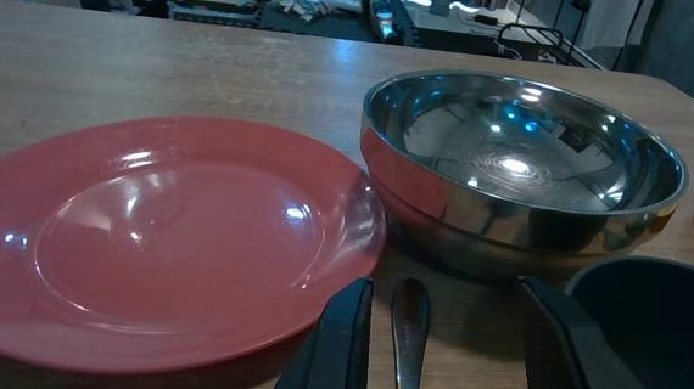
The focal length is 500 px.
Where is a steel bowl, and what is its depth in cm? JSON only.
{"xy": [513, 174], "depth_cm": 30.2}
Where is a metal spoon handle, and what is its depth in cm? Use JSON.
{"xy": [409, 302], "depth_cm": 24.0}
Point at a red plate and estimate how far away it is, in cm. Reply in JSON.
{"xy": [168, 243], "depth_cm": 24.7}
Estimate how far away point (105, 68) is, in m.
0.435
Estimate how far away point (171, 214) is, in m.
0.267
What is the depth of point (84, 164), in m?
0.282
